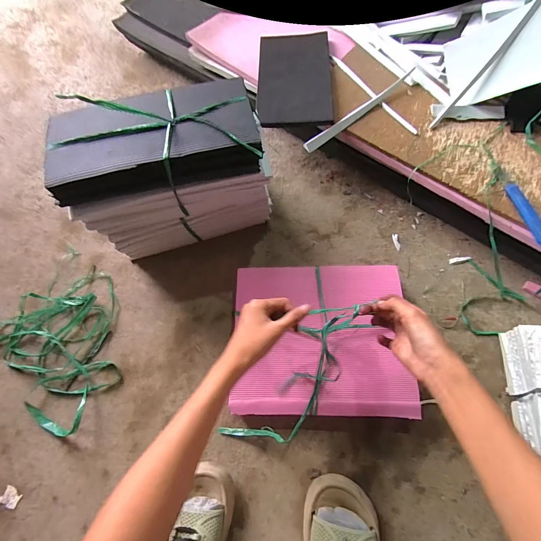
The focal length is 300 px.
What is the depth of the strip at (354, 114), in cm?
60.2
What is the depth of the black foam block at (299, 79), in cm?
64.3
